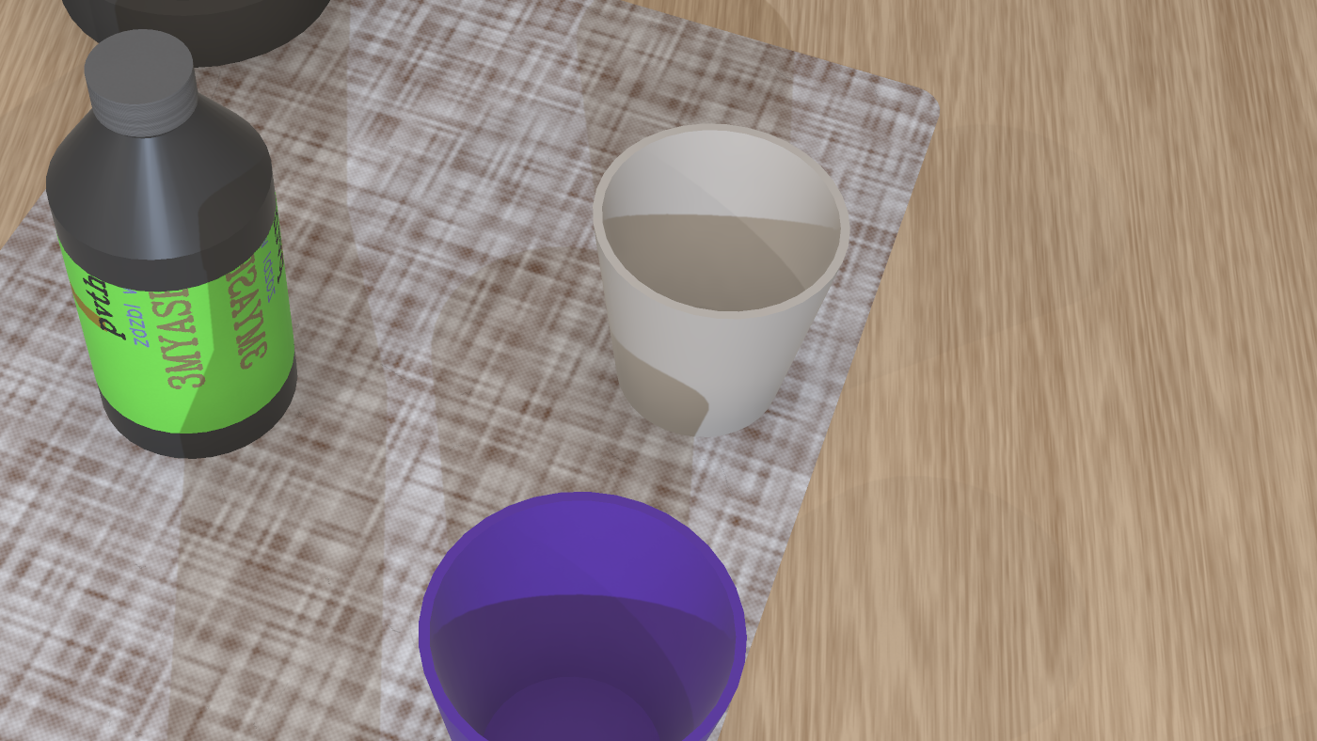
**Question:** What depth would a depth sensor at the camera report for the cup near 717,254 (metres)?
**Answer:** Maybe 0.674 meters.

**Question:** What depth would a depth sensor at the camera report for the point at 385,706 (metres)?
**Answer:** Maybe 0.592 meters.

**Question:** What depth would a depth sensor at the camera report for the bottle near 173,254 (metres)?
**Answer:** Maybe 0.559 meters.

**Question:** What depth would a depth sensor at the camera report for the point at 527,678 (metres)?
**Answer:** Maybe 0.593 meters.

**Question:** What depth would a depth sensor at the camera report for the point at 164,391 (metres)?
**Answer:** Maybe 0.610 meters.

